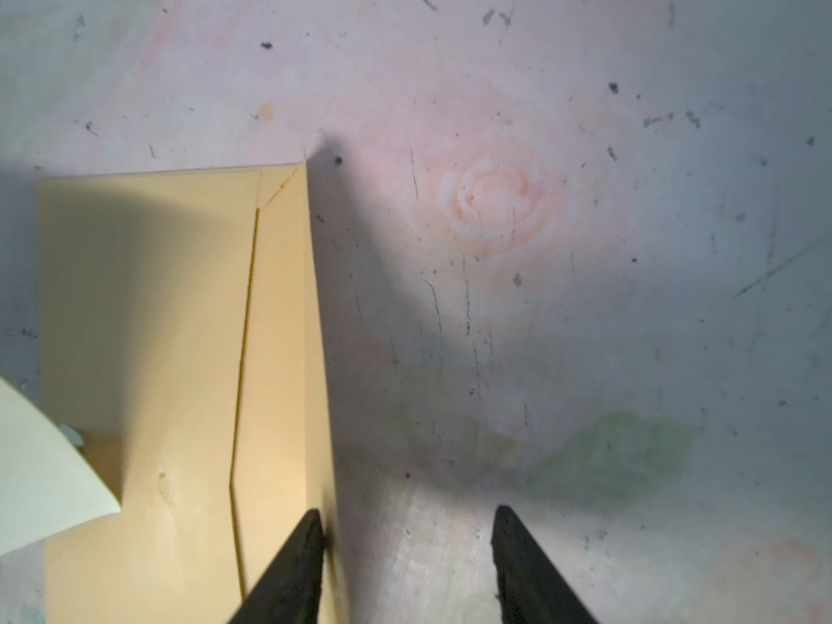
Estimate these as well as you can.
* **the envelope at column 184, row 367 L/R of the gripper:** Left
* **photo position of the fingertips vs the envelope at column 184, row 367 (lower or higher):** Lower
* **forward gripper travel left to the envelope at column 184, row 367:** 0.05 metres
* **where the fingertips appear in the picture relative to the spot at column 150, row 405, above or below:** Below
